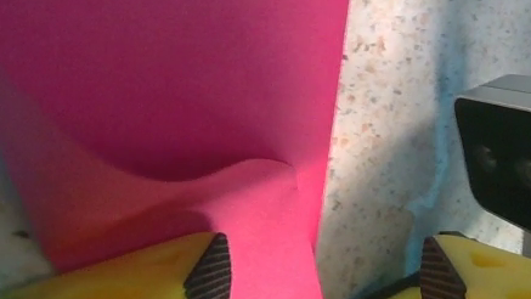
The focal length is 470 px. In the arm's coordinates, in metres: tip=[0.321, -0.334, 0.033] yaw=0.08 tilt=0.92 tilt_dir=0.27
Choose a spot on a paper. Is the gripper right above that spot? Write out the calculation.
Paper: at (150, 23)
Where the gripper would land: (273, 229)
Gap right in the picture: about -0.021 m
Gap up in the picture: about 0.048 m
Picture right, in the arm's axes = (cos(yaw), sin(yaw)) = (cos(0.08), sin(0.08)) = (0.997, 0.080)
Picture up, in the arm's axes = (-sin(yaw), cos(yaw)) = (-0.080, 0.997)
Move = gap right * picture right + gap up * picture up = -0.021 * (0.997, 0.080) + 0.048 * (-0.080, 0.997) = (-0.025, 0.046) m
Target = tip + move = (0.321, -0.334) + (-0.025, 0.046) = (0.296, -0.288) m
Distance to move = sqrt((-0.025)^2 + 0.046^2) = 0.052 m
Lined up (within 0.02 m)? 0.052 >= 0.02, so no
